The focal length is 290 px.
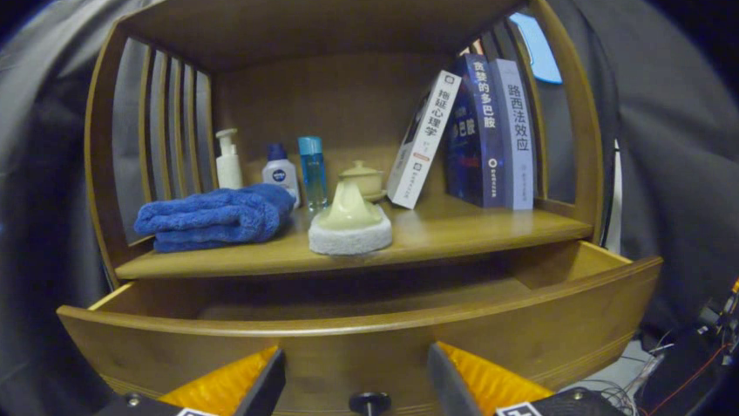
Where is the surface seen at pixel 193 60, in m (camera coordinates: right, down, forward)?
(-0.331, -0.347, 0.403)

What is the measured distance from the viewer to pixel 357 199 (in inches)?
9.82

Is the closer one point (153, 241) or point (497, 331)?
point (497, 331)

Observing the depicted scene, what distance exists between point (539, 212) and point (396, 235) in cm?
20.6

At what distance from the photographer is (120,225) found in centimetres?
22.8

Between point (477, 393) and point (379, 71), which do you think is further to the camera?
point (379, 71)

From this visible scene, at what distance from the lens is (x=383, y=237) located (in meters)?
0.235

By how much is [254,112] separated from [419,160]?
0.372m

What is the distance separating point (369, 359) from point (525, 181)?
1.107ft

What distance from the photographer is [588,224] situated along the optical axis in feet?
0.822

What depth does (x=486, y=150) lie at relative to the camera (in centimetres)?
37.0

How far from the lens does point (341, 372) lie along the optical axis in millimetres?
131

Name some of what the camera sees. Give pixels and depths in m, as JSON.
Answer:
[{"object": "blue-capped bottle", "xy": [281, 170], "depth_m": 0.487}, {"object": "small lidded jar", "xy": [363, 177], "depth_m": 0.458}, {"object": "pump bottle", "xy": [227, 161], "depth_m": 0.463}, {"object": "countertop", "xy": [472, 235], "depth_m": 0.255}]

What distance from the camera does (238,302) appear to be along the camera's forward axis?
37.4cm

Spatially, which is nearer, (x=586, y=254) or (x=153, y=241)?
(x=586, y=254)

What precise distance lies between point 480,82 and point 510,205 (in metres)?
0.207

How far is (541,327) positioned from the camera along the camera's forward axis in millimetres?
137

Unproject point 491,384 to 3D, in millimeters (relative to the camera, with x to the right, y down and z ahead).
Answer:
(51, 78, 86)
